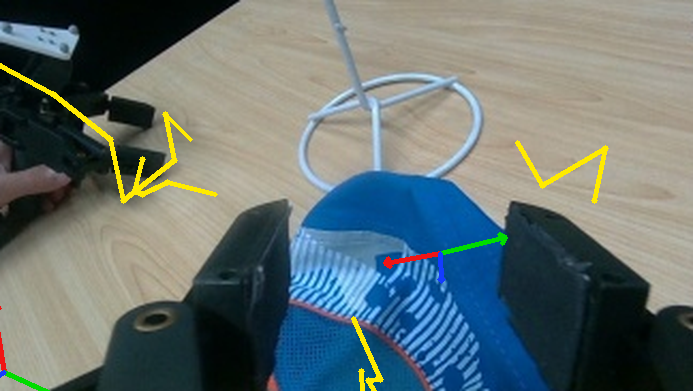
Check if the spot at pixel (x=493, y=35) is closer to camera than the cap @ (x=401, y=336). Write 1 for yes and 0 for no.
0
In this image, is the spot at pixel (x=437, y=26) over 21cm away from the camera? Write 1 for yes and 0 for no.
1
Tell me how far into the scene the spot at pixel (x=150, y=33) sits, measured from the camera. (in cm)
96.4cm
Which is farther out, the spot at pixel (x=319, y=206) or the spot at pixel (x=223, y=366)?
the spot at pixel (x=319, y=206)
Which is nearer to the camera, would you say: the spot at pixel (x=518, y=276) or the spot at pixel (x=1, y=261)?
the spot at pixel (x=518, y=276)
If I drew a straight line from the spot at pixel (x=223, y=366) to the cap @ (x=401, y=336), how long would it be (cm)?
13.5cm
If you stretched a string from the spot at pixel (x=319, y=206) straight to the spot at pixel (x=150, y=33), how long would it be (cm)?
91.2cm
